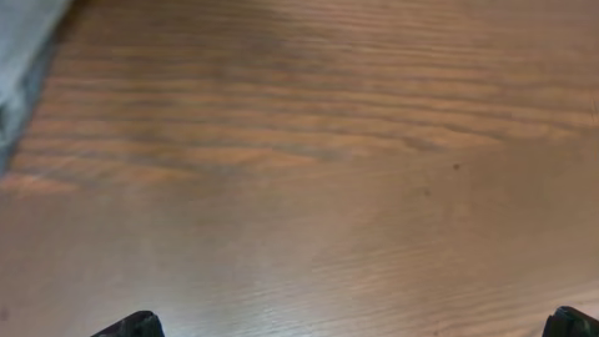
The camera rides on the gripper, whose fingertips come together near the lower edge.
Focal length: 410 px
Q: Tell me how much farther the gripper must advance to line up with the olive-grey garment seen at [15, 4]. [millimetres] Roughly is fine.
A: about 155 mm
Q: Must the jaws be moved left so they line up with the olive-grey garment seen at [15, 4]?
A: yes
Q: For pointing straight at the olive-grey garment seen at [15, 4], is the needed shift up or down in the camera frame?
A: up
